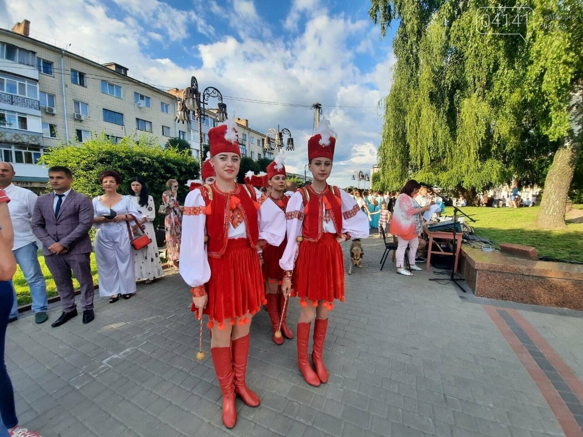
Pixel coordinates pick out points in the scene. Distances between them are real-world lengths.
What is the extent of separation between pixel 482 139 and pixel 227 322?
14.0 metres

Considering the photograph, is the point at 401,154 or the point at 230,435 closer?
the point at 230,435

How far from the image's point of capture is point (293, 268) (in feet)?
8.13

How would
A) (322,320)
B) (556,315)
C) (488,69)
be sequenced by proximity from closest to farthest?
(322,320), (556,315), (488,69)

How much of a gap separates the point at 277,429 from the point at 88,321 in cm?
324

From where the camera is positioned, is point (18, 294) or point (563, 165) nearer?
point (18, 294)

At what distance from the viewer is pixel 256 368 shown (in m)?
2.71

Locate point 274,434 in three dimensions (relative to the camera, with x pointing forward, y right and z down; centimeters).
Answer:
(196, -13, 166)

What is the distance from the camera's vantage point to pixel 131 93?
84.8 ft

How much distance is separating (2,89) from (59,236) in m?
25.2

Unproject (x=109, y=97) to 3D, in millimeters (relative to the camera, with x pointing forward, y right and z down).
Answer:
(23938, -16971, -11307)

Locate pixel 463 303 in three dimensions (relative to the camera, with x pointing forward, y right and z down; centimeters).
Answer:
(429, 289, 143)

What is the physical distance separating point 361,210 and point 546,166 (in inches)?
789

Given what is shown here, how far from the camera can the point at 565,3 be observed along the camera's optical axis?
6387 mm

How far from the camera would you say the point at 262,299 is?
2.28 metres

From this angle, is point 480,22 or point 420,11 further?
point 420,11

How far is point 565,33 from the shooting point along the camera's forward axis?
20.3 feet

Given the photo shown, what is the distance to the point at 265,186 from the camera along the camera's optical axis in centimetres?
457

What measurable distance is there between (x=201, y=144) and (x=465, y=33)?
10.1m

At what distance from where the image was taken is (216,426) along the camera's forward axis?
6.66ft

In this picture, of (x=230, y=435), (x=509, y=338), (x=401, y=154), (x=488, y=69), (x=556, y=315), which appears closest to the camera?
(x=230, y=435)

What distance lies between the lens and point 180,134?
1262 inches

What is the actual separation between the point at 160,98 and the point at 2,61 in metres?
12.2
